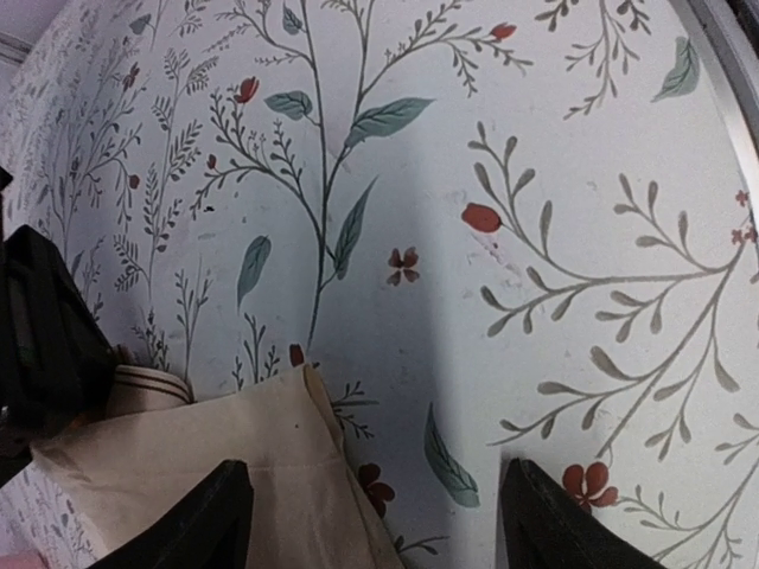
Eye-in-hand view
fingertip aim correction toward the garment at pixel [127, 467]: 9.1 centimeters left, 2.6 centimeters down
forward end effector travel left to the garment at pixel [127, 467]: 1.4 centimeters
